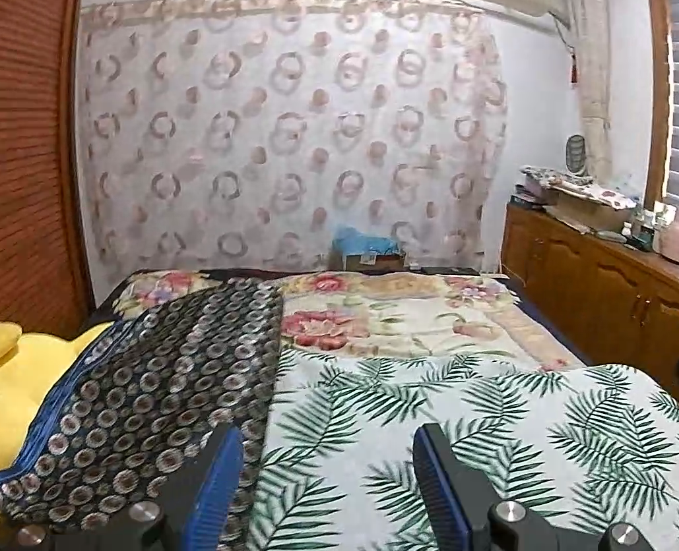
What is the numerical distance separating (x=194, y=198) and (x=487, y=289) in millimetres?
1449

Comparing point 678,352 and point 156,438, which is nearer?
point 156,438

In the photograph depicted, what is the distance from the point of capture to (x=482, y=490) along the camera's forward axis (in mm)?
79

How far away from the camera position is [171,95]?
1.759 metres

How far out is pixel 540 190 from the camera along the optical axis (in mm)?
1956

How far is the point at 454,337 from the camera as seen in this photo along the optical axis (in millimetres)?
1144

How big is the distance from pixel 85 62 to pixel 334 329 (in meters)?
1.863

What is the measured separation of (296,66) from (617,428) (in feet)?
6.512

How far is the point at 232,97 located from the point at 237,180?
42.8 centimetres

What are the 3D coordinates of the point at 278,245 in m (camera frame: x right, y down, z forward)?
(-0.316, -0.160, 2.112)

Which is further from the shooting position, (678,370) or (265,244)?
(265,244)

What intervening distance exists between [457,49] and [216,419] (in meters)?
2.245

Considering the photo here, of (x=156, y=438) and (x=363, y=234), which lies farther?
(x=363, y=234)

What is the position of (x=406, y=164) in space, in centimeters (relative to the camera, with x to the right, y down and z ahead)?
(35.5, -59.6, 209.0)

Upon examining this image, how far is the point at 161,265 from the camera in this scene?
2.022 m

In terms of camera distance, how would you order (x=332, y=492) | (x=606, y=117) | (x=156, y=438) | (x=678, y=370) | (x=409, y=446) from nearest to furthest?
1. (x=156, y=438)
2. (x=332, y=492)
3. (x=409, y=446)
4. (x=678, y=370)
5. (x=606, y=117)

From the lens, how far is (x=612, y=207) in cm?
155.6

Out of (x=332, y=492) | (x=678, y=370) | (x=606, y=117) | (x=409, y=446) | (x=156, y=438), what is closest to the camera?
(x=156, y=438)

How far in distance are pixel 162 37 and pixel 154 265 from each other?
121.3 cm

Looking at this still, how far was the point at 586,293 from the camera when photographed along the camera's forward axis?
1.608 meters

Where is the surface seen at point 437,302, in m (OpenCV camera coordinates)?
(0.340, 0.088, 1.376)

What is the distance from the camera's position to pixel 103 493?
18.9 centimetres

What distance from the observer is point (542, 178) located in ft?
6.228
